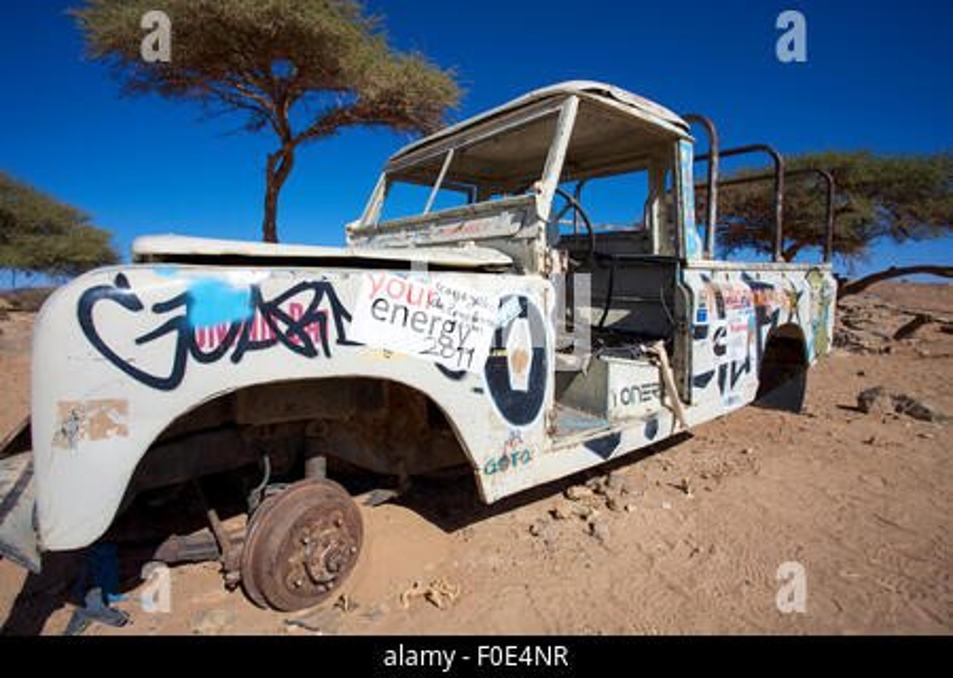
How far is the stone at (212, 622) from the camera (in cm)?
182.7
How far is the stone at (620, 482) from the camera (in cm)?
303.1
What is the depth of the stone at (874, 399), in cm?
475.0
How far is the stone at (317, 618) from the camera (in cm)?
185.2
